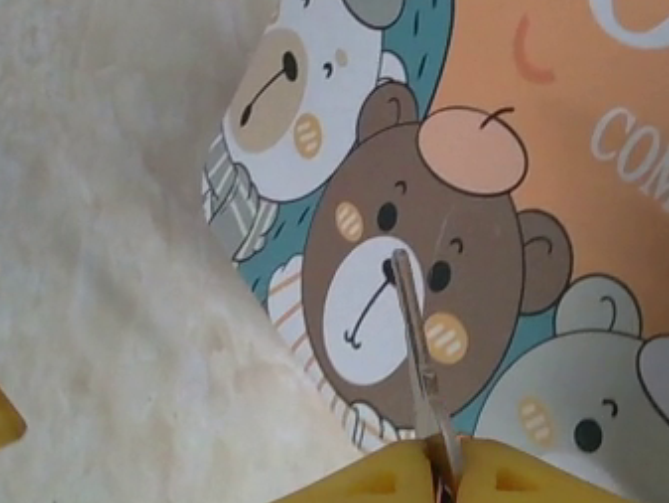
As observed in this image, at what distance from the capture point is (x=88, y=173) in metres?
0.400

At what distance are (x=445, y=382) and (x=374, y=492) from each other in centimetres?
4.1

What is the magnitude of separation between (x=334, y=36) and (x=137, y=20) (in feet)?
0.831

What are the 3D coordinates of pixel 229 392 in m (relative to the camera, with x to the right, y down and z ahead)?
(-0.037, 0.051, 0.295)

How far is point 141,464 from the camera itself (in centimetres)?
33.9

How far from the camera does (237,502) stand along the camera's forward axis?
0.286m

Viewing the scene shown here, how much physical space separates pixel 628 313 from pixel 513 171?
2.7 cm

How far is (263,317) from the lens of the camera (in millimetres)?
282

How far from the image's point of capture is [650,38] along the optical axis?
0.096 meters

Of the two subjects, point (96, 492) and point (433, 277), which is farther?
point (96, 492)

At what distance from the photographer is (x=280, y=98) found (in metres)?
0.157

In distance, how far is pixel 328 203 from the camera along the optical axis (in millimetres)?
144

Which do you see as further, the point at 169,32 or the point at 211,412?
the point at 169,32

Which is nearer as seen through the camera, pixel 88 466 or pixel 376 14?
pixel 376 14

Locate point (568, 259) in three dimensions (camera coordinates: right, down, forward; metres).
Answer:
(0.032, 0.001, 0.105)

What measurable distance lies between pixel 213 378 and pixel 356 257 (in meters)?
0.179

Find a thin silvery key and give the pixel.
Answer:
(415,340)

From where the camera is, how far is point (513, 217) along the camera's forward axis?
0.368 feet
